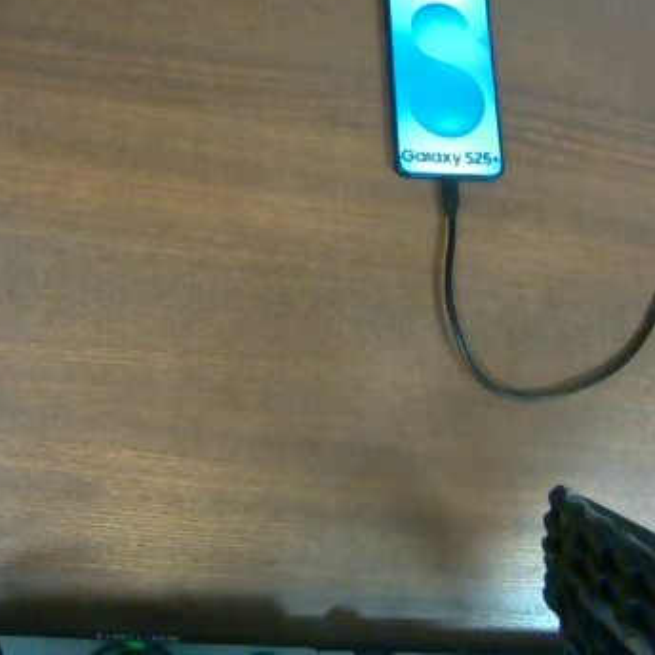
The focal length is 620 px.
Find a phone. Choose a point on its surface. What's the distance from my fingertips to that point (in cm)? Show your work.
Where the fingertips would meet: at (254, 532), depth ≈ 9.5 cm
Phone: at (438, 23), depth ≈ 43.3 cm
Forward = object depth − fingertip depth = 43.3 − 9.5 = 33.8 cm
Right of the fingertips ≈ 12.7 cm
Down from the fingertips ≈ -23.8 cm
Distance = √(forward² + right² + down²) = √(33.8² + 12.7² + (-23.8)²) = 43.2 cm
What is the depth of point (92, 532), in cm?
35.1
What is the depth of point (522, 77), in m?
0.445
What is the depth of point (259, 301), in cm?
38.8
